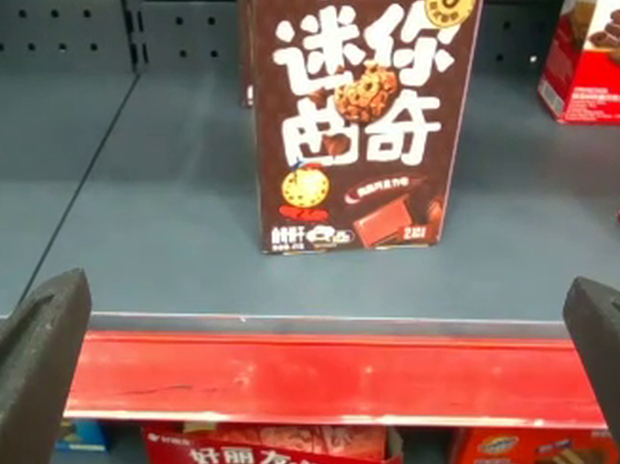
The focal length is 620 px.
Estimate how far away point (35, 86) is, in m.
0.45
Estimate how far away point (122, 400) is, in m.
0.28
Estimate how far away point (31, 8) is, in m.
0.44
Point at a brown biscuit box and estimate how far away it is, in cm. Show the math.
Location: (364, 35)
Edges: (255, 111), (461, 111)
Span in the image = 461 - 255 = 206 px
True span ≈ 8.8 cm
Distance = focal length × true span / span in the image = 620 × 8.8 / 206 = 26.5 cm
